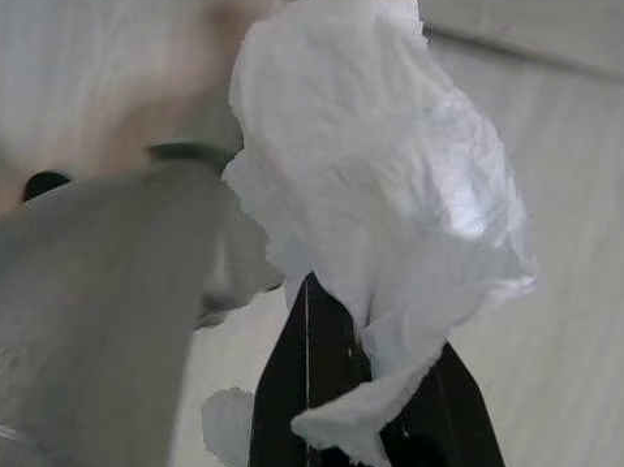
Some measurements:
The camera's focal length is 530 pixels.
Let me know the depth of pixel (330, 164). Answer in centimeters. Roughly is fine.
Its depth is about 10 cm.

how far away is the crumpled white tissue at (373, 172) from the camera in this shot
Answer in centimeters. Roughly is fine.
That's 9 cm.

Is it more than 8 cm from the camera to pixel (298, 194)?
yep

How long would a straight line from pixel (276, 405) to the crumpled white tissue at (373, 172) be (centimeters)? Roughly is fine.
4 cm

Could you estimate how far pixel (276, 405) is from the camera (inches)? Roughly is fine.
Pixel (276, 405) sits about 3 in away.

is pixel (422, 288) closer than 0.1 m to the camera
yep

